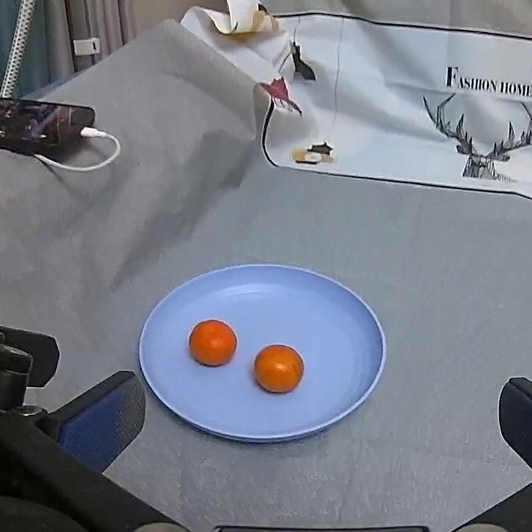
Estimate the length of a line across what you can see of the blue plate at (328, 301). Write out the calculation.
Actual span ≈ 19.9 cm
Edge pixels: (137, 353), (386, 353)
Span in the image = 386 - 137 = 249 px
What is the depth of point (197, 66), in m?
0.589
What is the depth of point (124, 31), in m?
1.093
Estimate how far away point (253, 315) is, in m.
0.482
